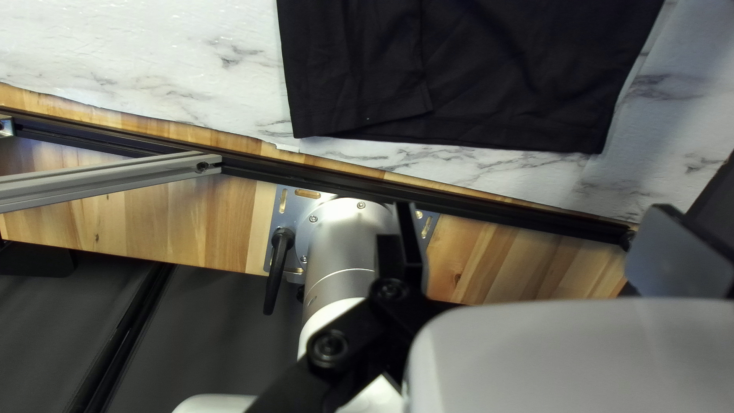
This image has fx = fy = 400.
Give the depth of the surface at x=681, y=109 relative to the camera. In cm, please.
~41.5 centimetres
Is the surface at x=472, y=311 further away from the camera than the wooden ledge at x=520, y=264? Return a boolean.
false
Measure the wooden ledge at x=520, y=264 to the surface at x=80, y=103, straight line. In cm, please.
~51.9 centimetres
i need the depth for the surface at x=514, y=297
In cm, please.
~54.4 centimetres
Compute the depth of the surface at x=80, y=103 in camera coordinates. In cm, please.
~38.0 centimetres
